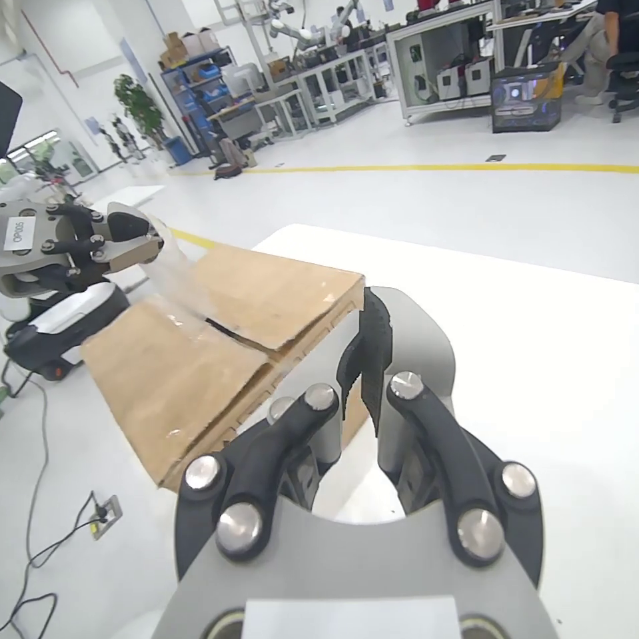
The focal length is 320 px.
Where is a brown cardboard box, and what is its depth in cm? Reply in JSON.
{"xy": [179, 389], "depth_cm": 27.7}
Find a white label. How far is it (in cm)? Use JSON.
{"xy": [395, 636], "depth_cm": 4.7}
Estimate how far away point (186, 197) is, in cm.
397.6
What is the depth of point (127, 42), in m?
4.53
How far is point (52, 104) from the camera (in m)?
5.03
